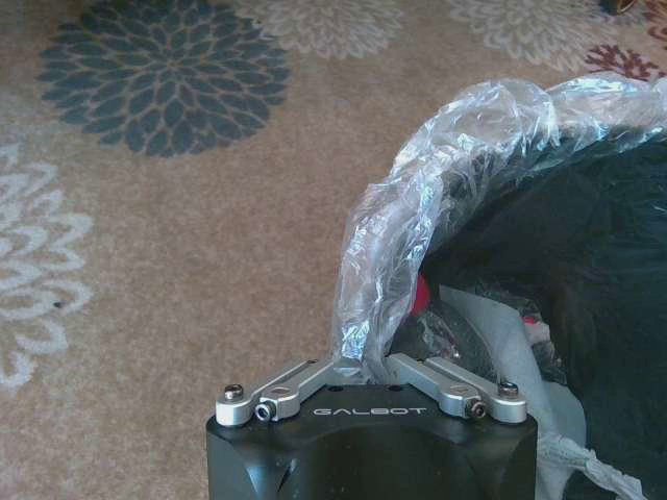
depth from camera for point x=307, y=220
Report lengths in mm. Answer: 578mm, roughly.
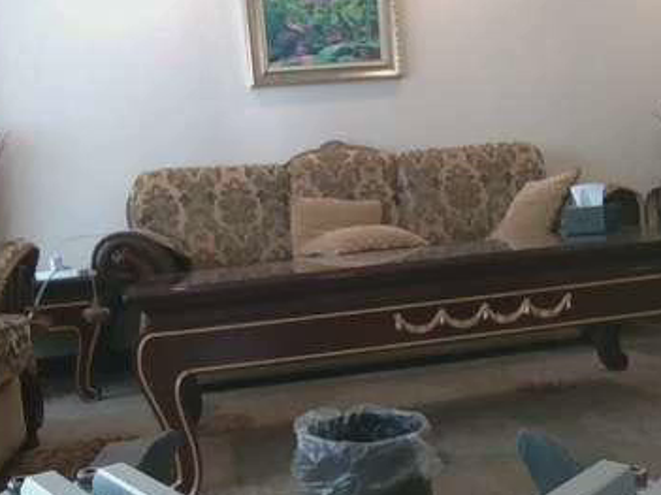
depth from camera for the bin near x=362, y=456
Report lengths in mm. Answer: 1174mm, roughly.
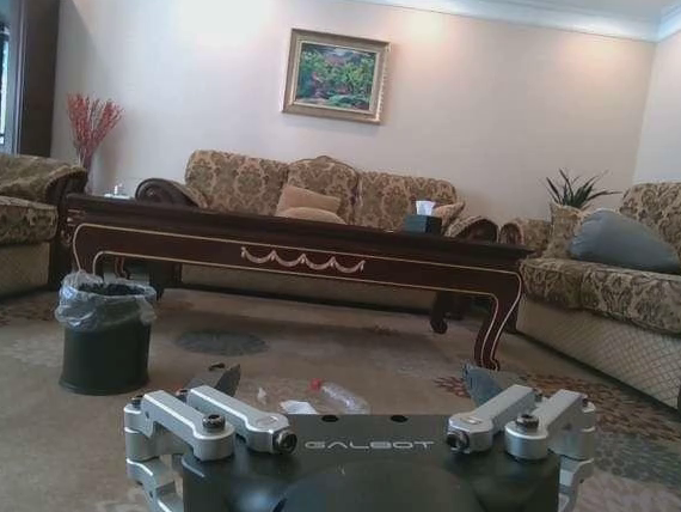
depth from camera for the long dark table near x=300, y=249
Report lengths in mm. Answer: 1722mm, roughly.
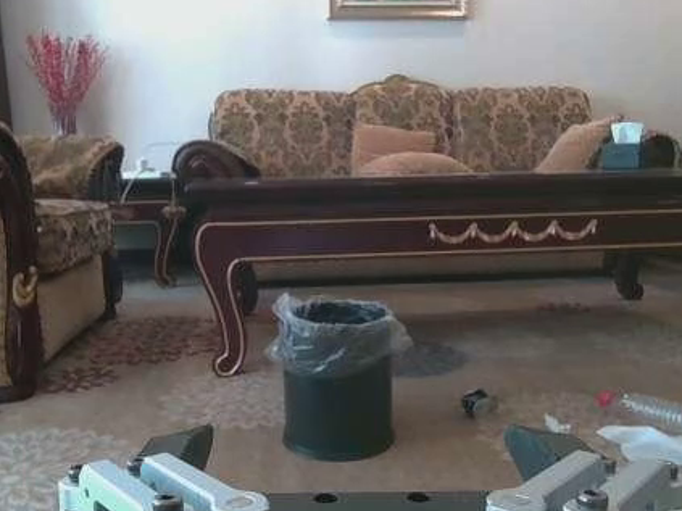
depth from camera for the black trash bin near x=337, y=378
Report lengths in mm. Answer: 1149mm, roughly.
